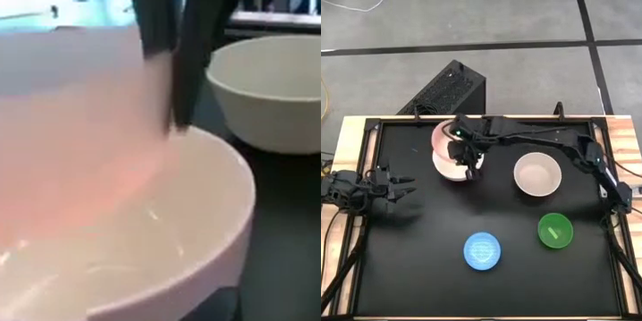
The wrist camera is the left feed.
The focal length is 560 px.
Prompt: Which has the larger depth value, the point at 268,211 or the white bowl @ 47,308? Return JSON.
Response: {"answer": "point at 268,211"}

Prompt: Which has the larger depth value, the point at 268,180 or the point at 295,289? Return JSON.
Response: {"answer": "point at 268,180"}

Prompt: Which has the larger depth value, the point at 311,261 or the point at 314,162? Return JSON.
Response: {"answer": "point at 314,162"}

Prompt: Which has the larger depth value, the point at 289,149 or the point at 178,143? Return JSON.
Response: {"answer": "point at 289,149"}

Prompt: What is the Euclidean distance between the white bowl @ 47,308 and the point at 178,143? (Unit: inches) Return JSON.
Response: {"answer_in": 4.7}

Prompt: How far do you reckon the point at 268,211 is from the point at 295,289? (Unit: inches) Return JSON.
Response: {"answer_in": 3.8}

